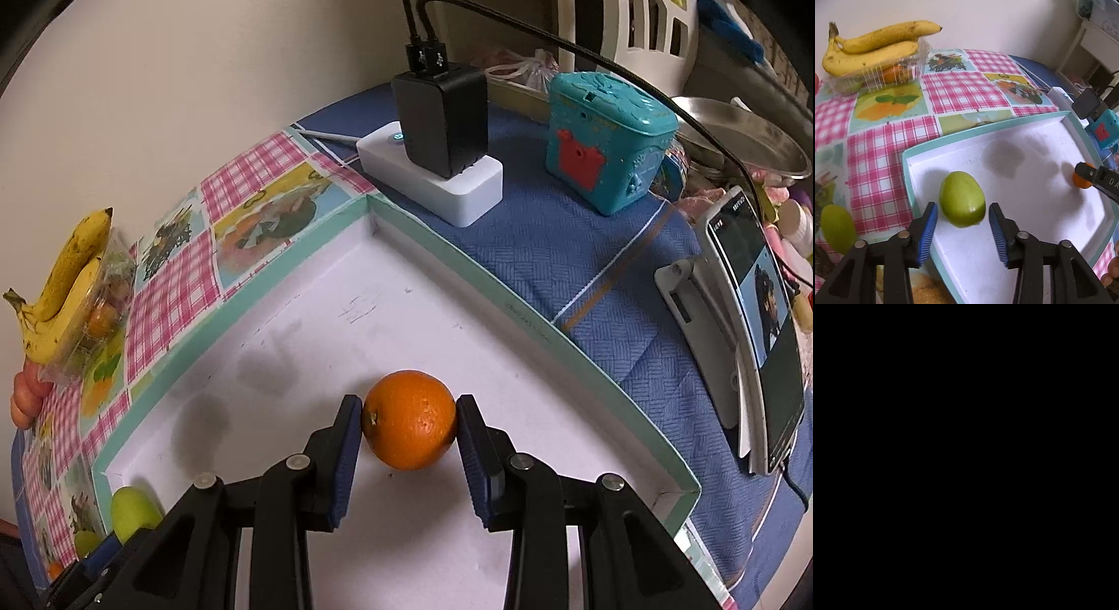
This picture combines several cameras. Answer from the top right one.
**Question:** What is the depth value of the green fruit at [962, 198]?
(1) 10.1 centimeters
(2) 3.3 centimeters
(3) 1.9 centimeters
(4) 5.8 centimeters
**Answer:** 1

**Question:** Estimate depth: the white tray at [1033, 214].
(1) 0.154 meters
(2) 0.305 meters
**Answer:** 1

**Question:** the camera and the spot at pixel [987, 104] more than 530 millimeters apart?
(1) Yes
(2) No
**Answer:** 2

